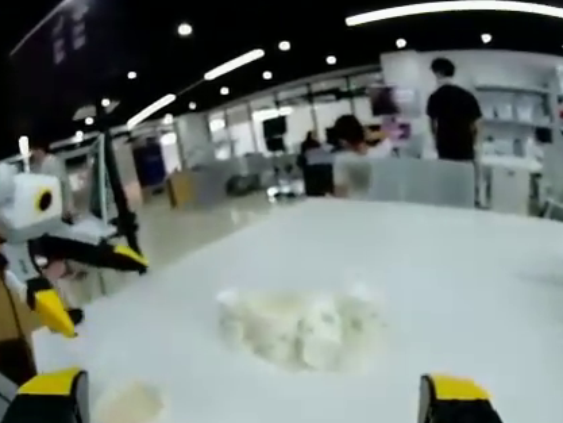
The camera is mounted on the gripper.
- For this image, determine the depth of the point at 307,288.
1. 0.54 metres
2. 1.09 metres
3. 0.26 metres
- 1
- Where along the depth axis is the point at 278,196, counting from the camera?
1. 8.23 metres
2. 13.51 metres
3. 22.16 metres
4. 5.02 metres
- 4
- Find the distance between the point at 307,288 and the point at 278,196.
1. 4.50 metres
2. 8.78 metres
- 1
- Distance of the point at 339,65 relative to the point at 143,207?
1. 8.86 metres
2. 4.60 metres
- 2
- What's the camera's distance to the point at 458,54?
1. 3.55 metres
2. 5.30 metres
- 1
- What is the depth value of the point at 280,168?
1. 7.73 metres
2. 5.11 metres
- 2
